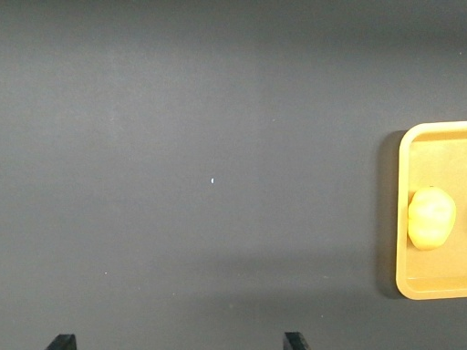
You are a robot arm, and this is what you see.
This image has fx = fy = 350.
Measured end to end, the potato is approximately 0.088 metres.
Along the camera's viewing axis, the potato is 0.484 metres out.
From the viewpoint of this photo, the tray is 0.534 metres away.
